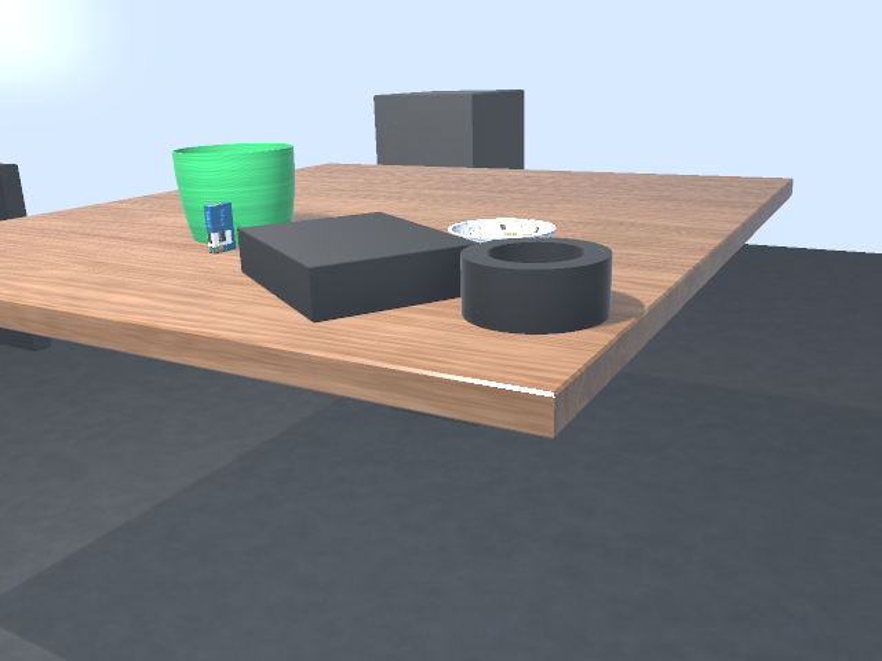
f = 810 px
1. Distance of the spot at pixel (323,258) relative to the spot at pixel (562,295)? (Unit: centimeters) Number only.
19
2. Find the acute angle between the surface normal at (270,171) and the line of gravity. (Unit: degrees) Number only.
88
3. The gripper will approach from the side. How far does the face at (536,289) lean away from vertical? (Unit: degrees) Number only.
0
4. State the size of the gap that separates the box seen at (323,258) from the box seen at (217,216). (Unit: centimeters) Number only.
10
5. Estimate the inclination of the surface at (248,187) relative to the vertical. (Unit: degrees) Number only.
4
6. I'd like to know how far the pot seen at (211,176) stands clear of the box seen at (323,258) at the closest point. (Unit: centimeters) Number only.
13
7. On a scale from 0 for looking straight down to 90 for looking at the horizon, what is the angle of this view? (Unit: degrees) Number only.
72
